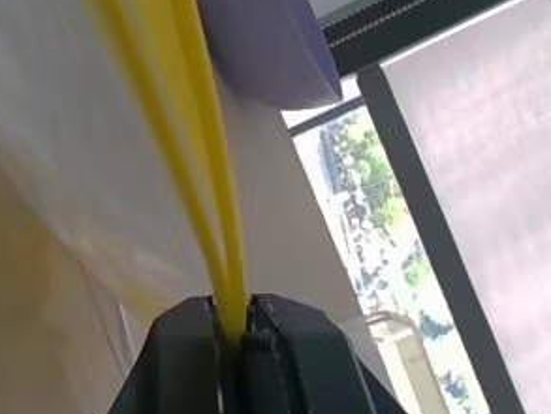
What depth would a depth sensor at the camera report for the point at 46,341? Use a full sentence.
Judging by eye, the point at 46,341 is 16.5 centimetres from the camera.
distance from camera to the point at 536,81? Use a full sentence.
From the lens, the point at 536,81 is about 82.1 centimetres away.
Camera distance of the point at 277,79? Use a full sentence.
Along the camera's viewing axis, the point at 277,79 is 43.9 centimetres out.
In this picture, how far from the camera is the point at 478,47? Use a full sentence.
The point at 478,47 is at a depth of 83.1 centimetres.
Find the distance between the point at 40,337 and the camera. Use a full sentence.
The scene depth at the point at 40,337 is 16.4 centimetres.
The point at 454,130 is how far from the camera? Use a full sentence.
The point at 454,130 has a depth from the camera of 83.0 centimetres.
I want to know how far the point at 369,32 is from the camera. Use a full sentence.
The scene depth at the point at 369,32 is 81.5 centimetres.
